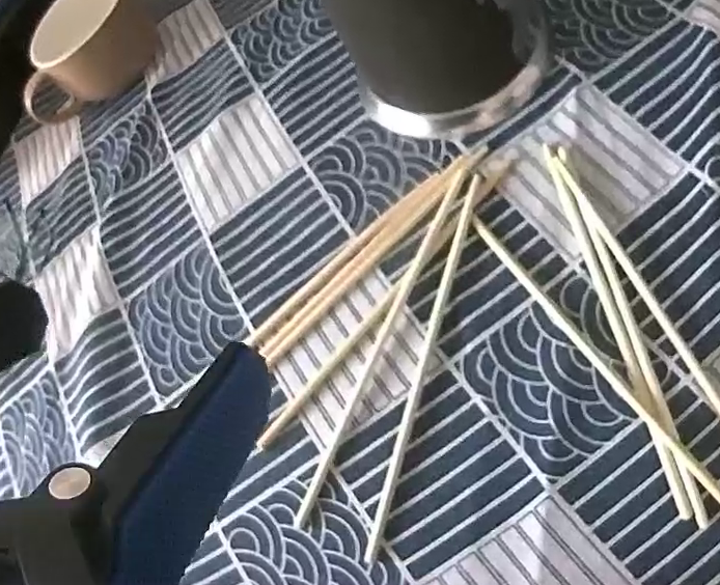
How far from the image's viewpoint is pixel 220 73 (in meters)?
0.428

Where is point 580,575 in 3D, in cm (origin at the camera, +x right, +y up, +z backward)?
(8.3, -12.1, -23.7)

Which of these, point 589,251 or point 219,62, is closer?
point 589,251

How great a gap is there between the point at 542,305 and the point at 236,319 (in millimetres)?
164

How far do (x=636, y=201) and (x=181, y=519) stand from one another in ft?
0.844

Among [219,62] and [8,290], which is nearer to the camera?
[8,290]

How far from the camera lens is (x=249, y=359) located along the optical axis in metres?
0.116

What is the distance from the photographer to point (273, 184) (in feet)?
1.218

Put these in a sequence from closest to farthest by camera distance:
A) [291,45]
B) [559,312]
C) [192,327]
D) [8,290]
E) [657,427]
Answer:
[8,290], [657,427], [559,312], [192,327], [291,45]

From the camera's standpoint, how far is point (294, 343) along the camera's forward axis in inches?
12.91

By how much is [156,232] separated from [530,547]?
0.938 ft

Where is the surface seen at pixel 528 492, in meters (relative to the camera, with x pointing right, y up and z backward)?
(0.067, -0.087, -0.257)

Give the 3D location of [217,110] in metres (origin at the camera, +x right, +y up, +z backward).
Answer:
(-0.100, 0.118, -0.414)

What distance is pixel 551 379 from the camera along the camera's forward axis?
0.882 ft

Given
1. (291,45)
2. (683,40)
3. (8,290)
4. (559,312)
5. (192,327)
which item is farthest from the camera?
(291,45)

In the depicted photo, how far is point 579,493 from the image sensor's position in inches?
9.77

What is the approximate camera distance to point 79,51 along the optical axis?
1.336 feet

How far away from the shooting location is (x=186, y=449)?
3.73 inches

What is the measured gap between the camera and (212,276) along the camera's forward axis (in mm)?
365

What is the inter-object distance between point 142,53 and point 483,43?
295 mm

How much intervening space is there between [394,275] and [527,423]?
0.327ft

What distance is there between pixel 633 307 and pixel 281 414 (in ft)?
0.573

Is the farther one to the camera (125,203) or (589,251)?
(125,203)
